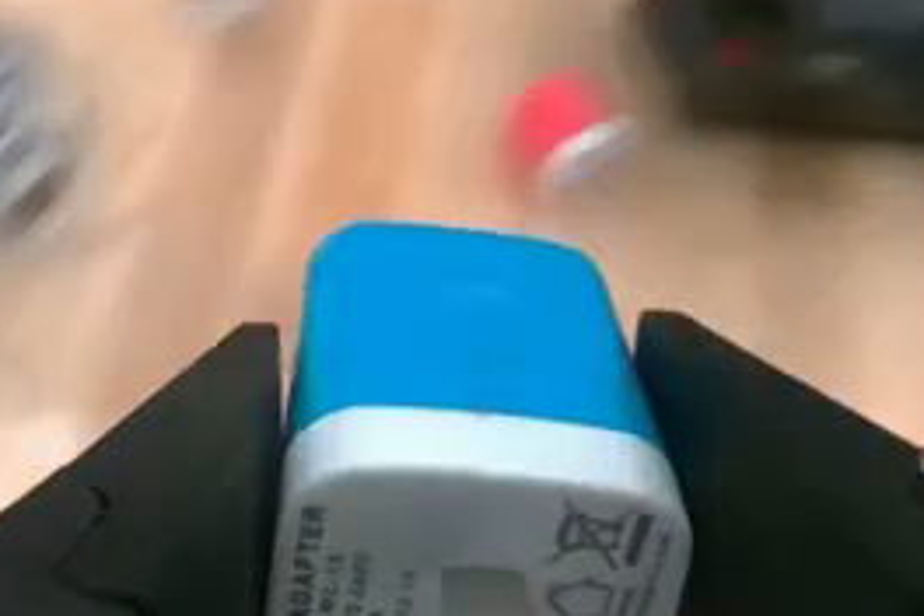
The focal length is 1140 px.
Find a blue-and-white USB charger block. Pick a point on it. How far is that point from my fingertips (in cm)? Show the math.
Where the fingertips would meet: at (470, 373), depth ≈ 11.0 cm
Blue-and-white USB charger block: at (449, 505), depth ≈ 8.2 cm
Ahead = object depth − fingertip depth = 8.2 − 11.0 = -2.8 cm
Right of the fingertips ≈ -0.4 cm
Down from the fingertips ≈ 0.5 cm
Total distance = √(ahead² + right² + down²) = √((-2.8)² + (-0.4)² + 0.5²) = 2.9 cm
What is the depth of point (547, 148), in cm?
42.7
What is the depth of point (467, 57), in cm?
48.3
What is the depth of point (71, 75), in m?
0.454
